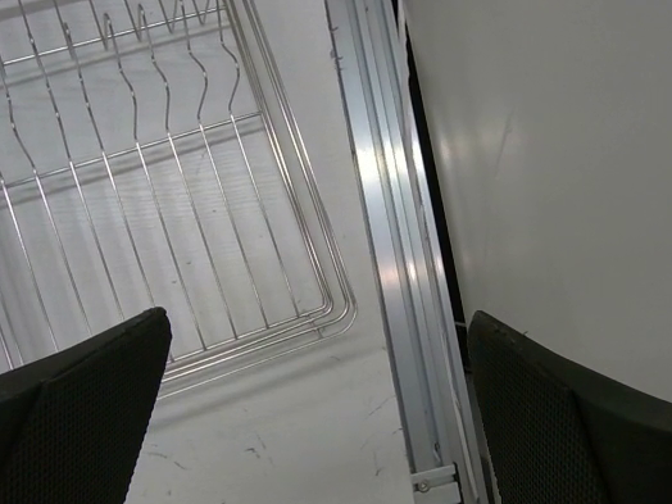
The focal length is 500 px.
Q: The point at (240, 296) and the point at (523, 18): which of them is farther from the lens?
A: the point at (240, 296)
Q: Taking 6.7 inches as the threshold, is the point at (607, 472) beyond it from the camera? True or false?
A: false
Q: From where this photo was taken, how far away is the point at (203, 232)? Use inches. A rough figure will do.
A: about 19 inches
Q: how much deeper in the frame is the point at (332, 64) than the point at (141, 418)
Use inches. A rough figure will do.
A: about 15 inches
